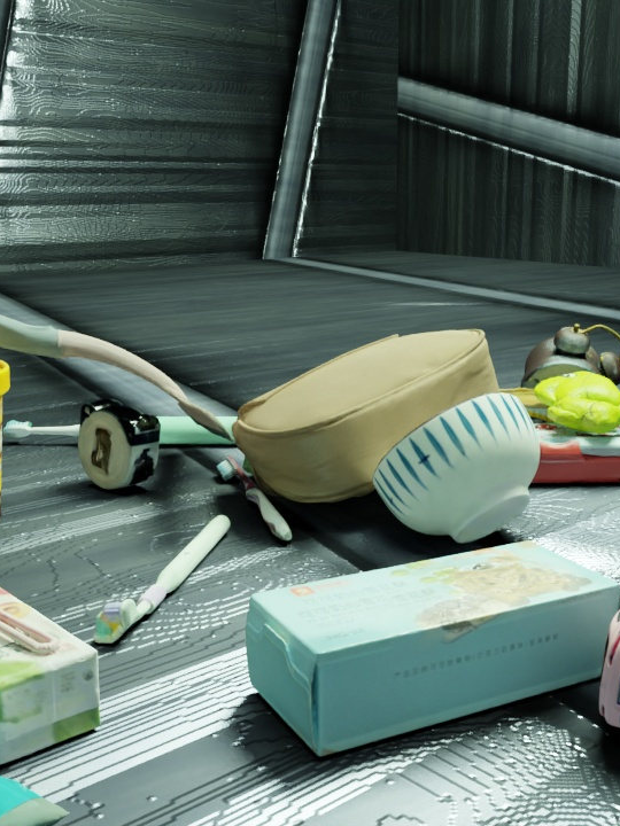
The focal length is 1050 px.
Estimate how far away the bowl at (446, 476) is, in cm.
71.3
